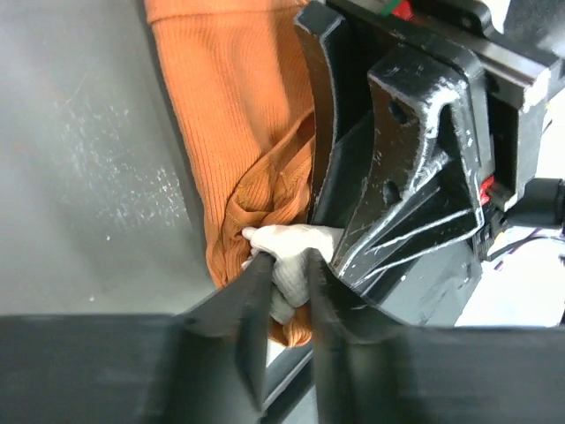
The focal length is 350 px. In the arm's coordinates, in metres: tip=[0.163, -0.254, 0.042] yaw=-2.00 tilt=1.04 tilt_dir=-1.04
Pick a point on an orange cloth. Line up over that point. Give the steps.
Orange cloth: at (234, 66)
Where the gripper would land: (244, 247)
Error right in the picture ≈ -0.014 m
Error up in the picture ≈ 0.081 m
Picture right, in the arm's axes = (cos(yaw), sin(yaw)) = (cos(-2.00), sin(-2.00)) = (-0.416, -0.909)
Picture up, in the arm's axes = (-sin(yaw), cos(yaw)) = (0.909, -0.416)
Move = error right × picture right + error up × picture up = -0.014 × (-0.416, -0.909) + 0.081 × (0.909, -0.416) = (0.079, -0.021) m
Target = tip + move = (0.163, -0.254) + (0.079, -0.021) = (0.242, -0.275) m
Distance to move = √(0.079² + (-0.021)²) = 0.082 m
Lined up already (within 0.02 m)? 0.082 ≥ 0.02, so no
